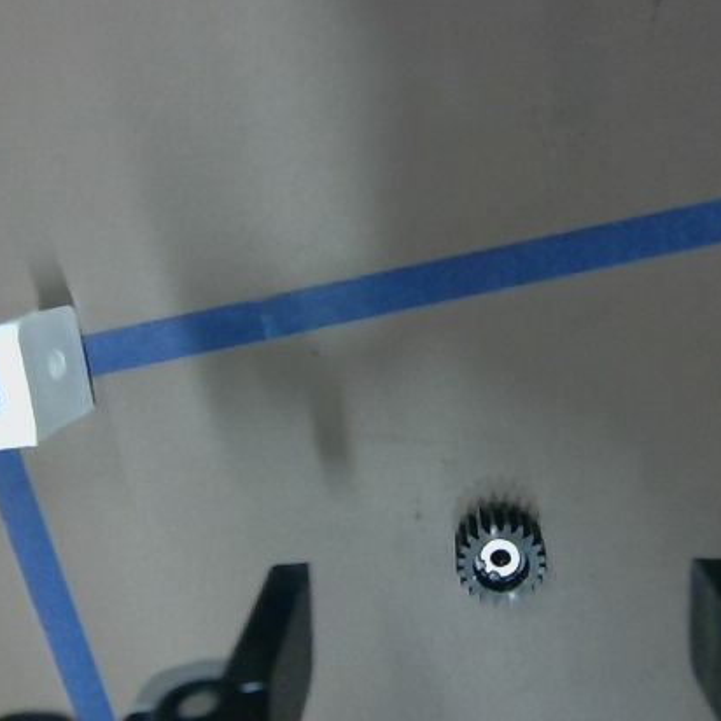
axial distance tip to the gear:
0.034 metres.
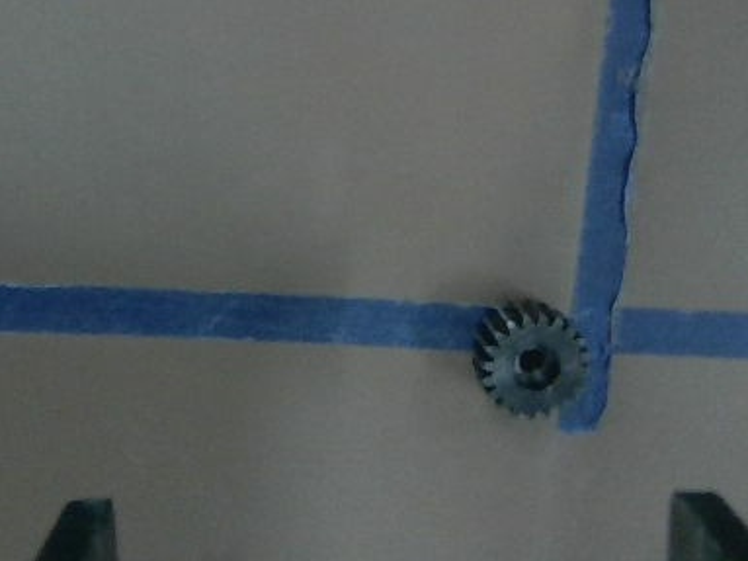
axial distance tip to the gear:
0.025 metres.
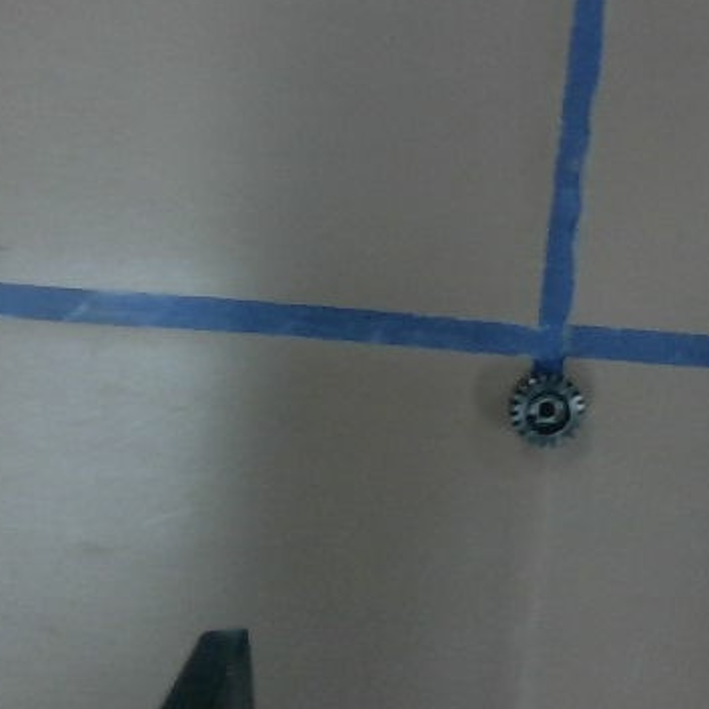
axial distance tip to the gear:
0.119 metres.
